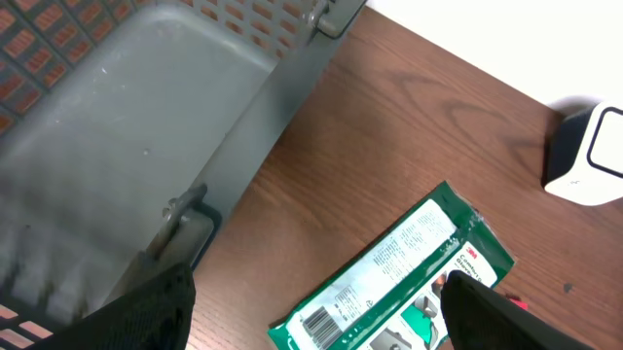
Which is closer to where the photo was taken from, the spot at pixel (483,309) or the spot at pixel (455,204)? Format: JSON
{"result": "spot at pixel (483,309)"}
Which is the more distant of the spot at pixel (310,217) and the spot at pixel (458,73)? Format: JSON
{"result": "spot at pixel (458,73)"}
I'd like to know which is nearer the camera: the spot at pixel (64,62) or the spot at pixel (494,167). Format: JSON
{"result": "spot at pixel (64,62)"}
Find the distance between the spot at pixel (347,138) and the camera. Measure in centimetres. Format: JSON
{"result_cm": 43.1}
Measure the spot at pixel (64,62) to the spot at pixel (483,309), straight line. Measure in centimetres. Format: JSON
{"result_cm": 43.9}
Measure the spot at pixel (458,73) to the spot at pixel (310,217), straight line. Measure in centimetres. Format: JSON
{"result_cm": 33.7}
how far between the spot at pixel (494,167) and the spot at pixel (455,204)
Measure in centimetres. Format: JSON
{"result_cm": 9.5}
